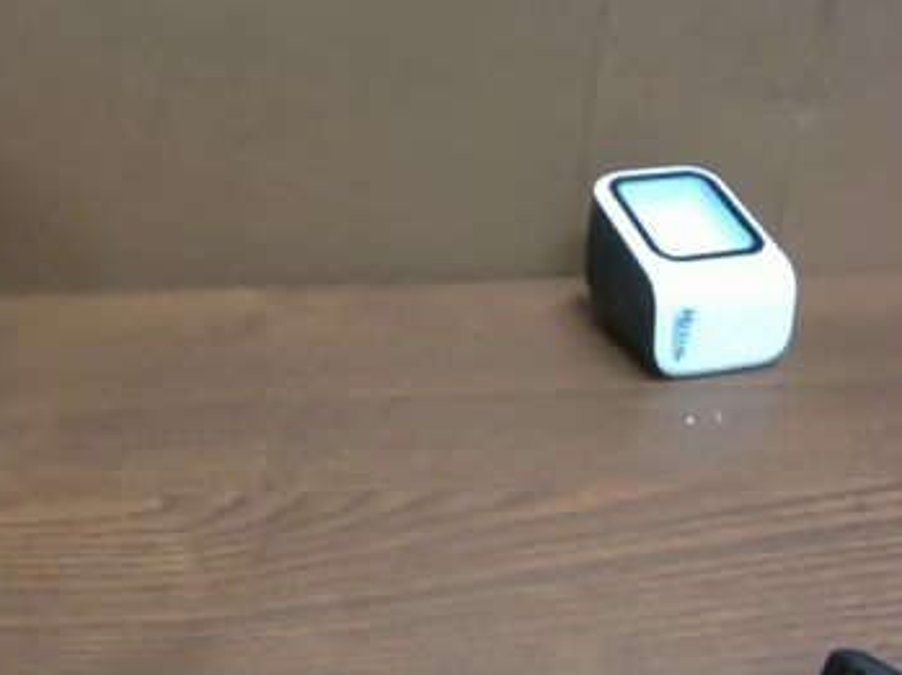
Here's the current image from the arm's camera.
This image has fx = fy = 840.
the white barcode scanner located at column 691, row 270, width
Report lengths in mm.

Approximately 124 mm.

